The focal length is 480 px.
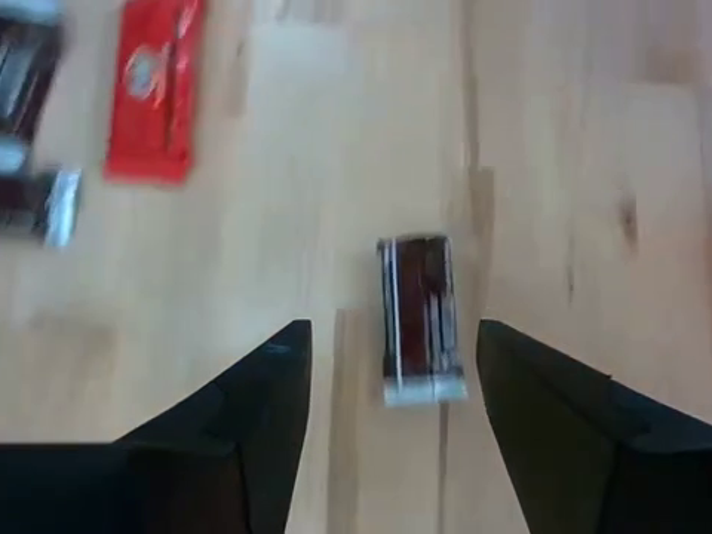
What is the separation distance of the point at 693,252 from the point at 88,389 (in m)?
0.27

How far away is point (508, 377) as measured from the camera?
0.294 ft

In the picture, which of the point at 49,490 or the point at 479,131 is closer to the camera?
the point at 49,490

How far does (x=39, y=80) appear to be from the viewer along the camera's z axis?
0.21 m

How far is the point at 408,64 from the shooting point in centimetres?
22.2

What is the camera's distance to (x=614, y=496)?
0.201 ft

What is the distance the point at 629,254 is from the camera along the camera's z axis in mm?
213

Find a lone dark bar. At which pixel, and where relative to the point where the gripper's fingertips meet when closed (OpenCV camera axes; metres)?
[422, 315], offset (0.015, 0.002, 0.086)

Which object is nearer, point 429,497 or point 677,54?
point 429,497

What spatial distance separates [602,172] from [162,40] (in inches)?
8.08

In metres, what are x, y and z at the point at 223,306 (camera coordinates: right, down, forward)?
(-0.055, 0.016, 0.200)

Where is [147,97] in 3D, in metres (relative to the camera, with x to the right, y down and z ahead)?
(-0.089, -0.073, 0.205)

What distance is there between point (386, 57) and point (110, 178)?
0.13m

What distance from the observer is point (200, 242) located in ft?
0.67

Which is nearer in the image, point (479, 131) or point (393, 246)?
point (393, 246)

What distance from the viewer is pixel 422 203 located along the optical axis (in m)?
0.21

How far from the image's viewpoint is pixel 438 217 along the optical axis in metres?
0.21

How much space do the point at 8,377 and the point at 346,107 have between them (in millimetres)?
178
